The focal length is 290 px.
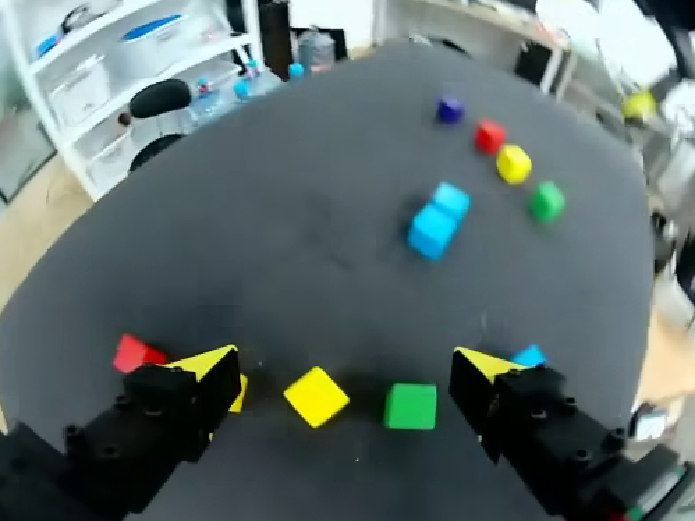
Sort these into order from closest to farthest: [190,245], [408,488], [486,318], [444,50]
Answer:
[408,488] < [486,318] < [190,245] < [444,50]

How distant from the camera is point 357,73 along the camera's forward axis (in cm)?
47.6

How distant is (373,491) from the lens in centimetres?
16.2

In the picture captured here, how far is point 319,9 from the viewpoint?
5.560ft

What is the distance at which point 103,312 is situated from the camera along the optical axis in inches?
8.80

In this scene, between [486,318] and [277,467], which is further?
[486,318]

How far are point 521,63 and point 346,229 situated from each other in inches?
98.26

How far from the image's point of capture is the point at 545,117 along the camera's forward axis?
43.8cm

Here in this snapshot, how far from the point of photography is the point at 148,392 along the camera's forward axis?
59mm

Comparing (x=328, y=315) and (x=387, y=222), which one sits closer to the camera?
(x=328, y=315)

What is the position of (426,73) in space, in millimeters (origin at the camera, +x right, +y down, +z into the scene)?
(165, -381, 496)

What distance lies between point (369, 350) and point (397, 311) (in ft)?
0.133

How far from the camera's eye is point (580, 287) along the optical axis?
9.63 inches

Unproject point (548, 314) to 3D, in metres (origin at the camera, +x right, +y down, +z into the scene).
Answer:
(0.193, 0.054, 0.231)

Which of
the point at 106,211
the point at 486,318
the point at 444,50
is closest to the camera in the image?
the point at 486,318

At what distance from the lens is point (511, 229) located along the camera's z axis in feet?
0.932

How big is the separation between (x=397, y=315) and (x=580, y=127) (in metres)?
0.609

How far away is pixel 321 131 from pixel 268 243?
0.188 metres

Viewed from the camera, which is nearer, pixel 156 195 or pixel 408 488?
pixel 408 488

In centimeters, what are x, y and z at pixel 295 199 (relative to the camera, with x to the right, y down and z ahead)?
(-5.4, -6.3, 29.9)

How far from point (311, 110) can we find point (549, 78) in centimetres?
228.2

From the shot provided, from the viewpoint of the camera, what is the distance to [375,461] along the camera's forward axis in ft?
0.574

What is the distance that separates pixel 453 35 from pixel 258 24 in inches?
85.07
